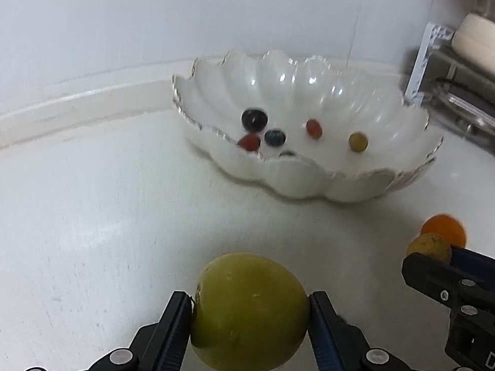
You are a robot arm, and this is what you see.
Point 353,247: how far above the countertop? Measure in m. 0.000
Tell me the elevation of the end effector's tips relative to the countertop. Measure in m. 0.066
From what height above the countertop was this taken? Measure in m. 0.183
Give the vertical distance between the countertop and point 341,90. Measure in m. 0.043
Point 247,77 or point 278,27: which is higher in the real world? point 278,27
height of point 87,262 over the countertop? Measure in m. 0.000
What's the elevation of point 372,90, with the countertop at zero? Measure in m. 0.058
